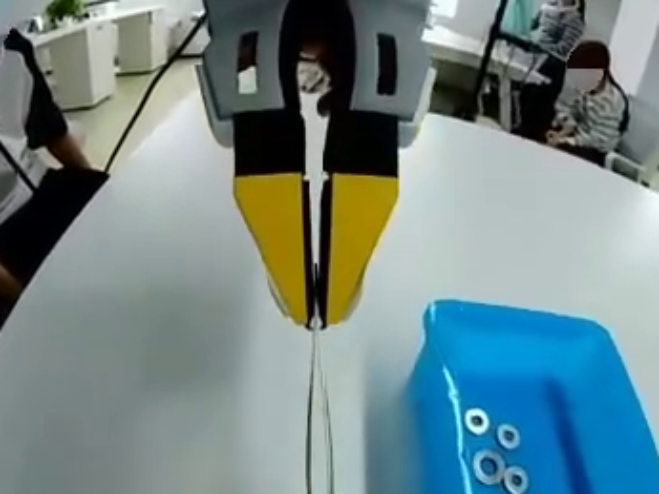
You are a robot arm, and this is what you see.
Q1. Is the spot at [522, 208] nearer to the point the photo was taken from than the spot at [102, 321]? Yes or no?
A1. No

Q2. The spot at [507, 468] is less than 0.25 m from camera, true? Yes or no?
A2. Yes

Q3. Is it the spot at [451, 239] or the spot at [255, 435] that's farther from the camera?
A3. The spot at [451, 239]

